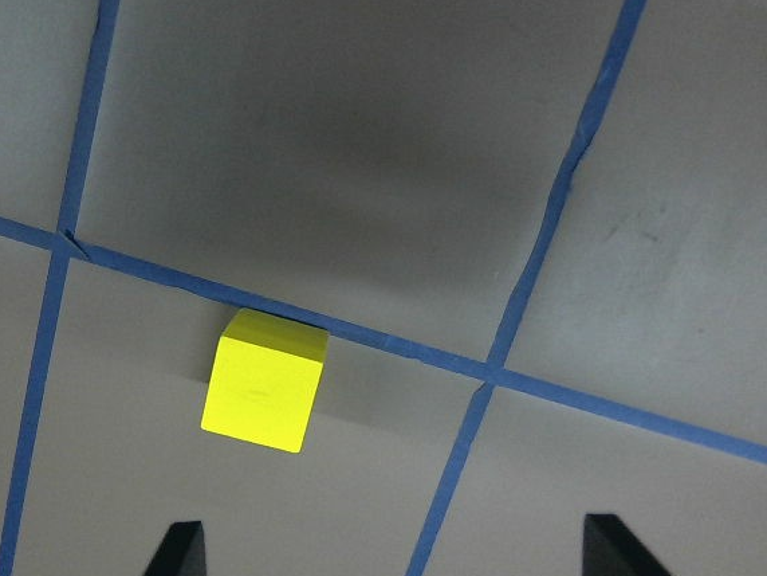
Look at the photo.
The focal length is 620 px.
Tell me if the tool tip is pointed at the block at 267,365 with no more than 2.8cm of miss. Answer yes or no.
no
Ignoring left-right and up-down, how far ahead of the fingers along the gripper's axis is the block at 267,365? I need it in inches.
4.5
